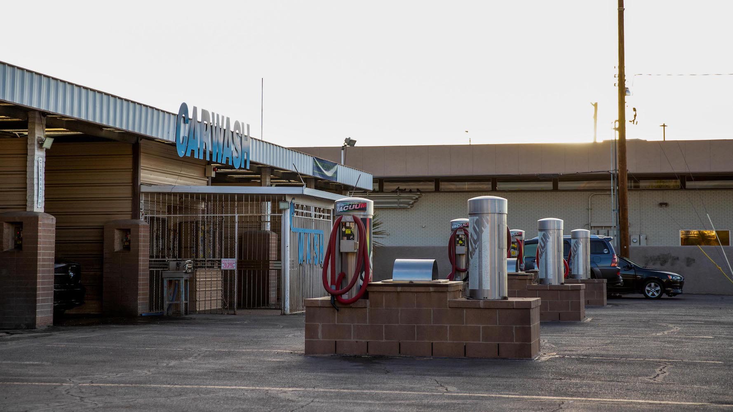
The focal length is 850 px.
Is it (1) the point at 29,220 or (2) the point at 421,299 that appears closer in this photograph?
(2) the point at 421,299

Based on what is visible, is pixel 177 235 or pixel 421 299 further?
pixel 177 235

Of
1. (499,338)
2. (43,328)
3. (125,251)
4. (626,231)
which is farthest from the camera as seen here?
(626,231)

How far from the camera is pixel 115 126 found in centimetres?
1677

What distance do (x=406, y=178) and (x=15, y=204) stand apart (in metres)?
21.8

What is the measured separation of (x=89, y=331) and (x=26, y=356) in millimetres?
3560

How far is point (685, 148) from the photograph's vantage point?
35344 mm

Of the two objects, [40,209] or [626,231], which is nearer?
[40,209]

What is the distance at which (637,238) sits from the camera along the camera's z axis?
36.8 meters

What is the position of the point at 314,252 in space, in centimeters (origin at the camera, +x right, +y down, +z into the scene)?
(-124, 112, 2030)

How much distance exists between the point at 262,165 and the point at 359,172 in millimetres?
7809

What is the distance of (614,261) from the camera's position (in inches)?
1026

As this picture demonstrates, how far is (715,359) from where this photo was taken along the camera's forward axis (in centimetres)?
1084

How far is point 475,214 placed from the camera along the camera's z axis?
1141cm

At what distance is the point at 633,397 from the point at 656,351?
406 cm

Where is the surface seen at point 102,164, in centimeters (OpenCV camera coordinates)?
(-598, -95, 1920)

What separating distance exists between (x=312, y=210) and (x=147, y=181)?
12.8 feet

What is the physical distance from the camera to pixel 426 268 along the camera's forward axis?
11.5 meters

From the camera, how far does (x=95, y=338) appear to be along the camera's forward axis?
13281mm

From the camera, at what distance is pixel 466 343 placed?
1098cm

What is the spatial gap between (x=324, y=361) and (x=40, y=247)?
7297 mm

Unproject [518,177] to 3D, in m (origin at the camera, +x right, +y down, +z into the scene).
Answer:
(6.73, -1.25, 37.50)

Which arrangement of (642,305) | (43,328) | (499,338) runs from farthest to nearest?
(642,305), (43,328), (499,338)
